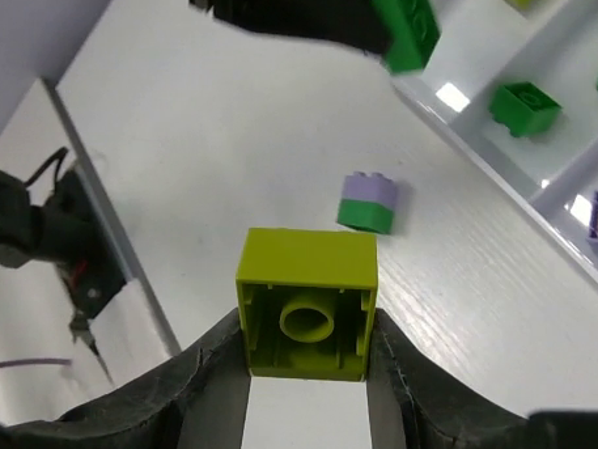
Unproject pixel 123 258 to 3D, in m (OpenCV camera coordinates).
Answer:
(-0.197, 0.039, 0.588)

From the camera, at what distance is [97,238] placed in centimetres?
61.4

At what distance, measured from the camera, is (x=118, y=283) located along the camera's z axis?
0.578m

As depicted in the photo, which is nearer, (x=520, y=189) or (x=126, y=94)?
(x=520, y=189)

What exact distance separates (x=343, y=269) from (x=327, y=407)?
321 mm

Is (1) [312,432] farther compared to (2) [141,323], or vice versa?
(2) [141,323]

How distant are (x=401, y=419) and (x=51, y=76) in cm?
85.6

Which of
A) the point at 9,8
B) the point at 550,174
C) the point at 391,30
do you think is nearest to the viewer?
the point at 391,30

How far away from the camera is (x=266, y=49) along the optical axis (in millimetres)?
527

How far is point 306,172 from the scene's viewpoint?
1.527 feet

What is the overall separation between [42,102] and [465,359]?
2.264ft

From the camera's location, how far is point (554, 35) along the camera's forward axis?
343 millimetres

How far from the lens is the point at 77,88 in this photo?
73.1 cm

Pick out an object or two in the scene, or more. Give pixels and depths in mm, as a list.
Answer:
- square yellow-green brick (306, 299): 120 mm

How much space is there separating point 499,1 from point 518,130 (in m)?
0.119

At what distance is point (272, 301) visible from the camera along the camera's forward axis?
135mm

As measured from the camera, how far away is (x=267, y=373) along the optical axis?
13.9 centimetres

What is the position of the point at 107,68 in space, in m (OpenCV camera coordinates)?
(-0.248, -0.202, 0.694)
